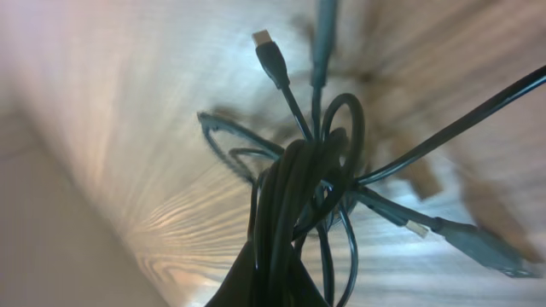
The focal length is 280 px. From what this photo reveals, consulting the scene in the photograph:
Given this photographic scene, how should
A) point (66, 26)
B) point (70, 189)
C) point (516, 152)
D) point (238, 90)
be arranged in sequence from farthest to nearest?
1. point (70, 189)
2. point (66, 26)
3. point (238, 90)
4. point (516, 152)

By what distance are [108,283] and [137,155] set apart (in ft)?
2.168

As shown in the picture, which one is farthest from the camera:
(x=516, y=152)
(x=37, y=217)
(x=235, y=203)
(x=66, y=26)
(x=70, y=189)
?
(x=70, y=189)

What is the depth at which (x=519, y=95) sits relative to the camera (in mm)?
91

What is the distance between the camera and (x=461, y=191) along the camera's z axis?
122 mm

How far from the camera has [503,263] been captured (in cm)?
12.2

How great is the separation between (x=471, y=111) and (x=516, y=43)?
2.5 cm

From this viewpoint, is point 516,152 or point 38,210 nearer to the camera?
point 516,152

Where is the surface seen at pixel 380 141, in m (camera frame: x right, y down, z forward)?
(0.053, -0.006, 0.134)

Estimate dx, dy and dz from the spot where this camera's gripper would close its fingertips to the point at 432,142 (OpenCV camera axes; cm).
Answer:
(6.8, -3.9, 2.0)

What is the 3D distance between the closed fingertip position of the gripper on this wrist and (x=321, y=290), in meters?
0.165

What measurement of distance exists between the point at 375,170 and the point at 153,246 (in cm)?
54.7

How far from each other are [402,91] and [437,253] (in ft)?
0.296

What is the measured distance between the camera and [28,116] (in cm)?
72.5

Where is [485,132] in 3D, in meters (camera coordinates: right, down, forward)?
(0.083, -0.008, 0.105)

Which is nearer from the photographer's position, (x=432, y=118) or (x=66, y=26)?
(x=432, y=118)

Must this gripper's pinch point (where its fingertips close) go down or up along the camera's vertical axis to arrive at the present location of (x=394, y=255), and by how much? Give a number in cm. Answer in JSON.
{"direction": "down", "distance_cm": 2.6}

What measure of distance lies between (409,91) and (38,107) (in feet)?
2.431

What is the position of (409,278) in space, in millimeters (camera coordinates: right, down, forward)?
(84, 76, 165)

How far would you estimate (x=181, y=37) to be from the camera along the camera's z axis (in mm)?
187

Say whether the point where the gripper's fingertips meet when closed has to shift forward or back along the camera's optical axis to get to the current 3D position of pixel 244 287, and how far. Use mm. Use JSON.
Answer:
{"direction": "back", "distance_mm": 33}

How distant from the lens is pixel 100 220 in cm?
83.4

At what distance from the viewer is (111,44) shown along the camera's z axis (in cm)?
25.2

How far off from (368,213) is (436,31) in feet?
0.329

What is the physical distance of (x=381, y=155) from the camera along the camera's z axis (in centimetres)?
13.7

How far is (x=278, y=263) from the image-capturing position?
72 millimetres

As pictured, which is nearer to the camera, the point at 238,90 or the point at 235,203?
the point at 238,90
